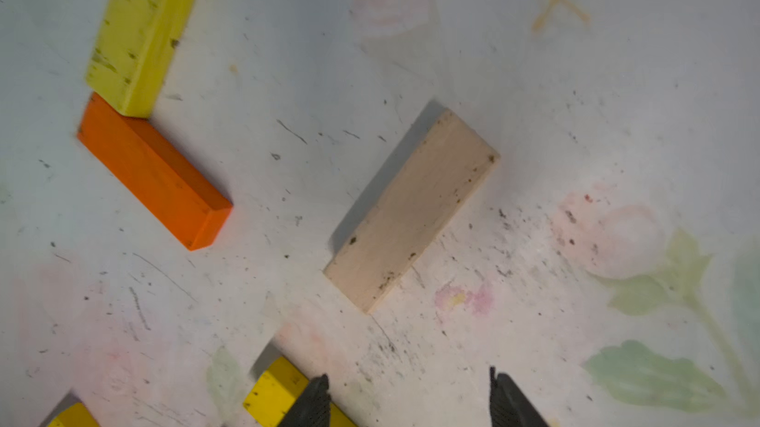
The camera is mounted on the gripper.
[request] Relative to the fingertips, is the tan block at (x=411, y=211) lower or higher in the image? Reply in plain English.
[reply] The tan block at (x=411, y=211) is higher in the image.
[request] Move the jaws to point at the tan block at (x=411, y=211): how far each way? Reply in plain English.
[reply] Slide 0.3 cm right and 2.8 cm up.
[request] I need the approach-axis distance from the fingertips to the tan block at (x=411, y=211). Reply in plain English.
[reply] 5.6 cm in the pointing direction.
